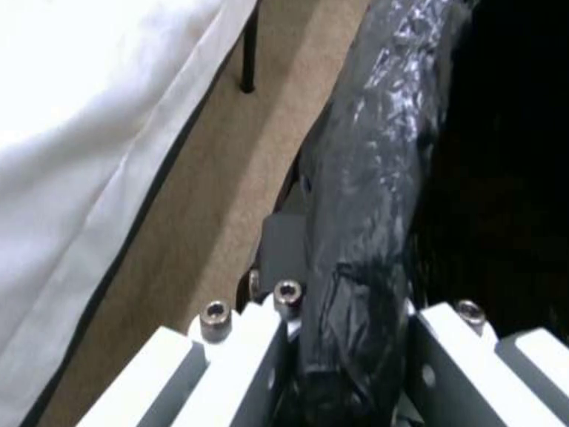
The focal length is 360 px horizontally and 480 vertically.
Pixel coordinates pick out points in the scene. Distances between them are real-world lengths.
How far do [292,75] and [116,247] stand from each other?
25.05 inches

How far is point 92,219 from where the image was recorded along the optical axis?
0.175m

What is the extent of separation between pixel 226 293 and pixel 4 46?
452mm

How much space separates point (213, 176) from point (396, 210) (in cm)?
58.0

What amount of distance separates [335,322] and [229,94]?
69.2 centimetres

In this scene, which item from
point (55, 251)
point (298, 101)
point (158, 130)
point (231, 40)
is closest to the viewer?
point (55, 251)

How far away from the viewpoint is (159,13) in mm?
175

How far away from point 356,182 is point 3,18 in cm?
11.8

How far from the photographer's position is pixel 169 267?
0.550 metres

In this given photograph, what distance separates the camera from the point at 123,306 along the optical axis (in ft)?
1.686

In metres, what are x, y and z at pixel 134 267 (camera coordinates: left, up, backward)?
(0.226, -0.061, -0.542)

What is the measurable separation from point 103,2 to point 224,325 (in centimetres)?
11.5

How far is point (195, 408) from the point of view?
0.065 metres

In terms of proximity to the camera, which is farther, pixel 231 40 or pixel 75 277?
pixel 231 40

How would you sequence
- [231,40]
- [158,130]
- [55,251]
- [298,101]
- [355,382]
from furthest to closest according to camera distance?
[298,101] > [231,40] > [158,130] > [55,251] > [355,382]

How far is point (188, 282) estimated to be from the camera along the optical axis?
0.545 metres

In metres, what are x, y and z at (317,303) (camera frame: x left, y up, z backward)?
(-0.007, -0.014, -0.076)

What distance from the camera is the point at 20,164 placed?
122 mm

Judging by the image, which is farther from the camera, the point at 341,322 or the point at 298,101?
the point at 298,101

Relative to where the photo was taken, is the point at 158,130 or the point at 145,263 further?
the point at 145,263

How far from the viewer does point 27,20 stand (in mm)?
119

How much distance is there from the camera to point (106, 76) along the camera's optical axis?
150 mm

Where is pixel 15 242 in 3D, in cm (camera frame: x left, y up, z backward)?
(9.9, -0.8, -13.1)
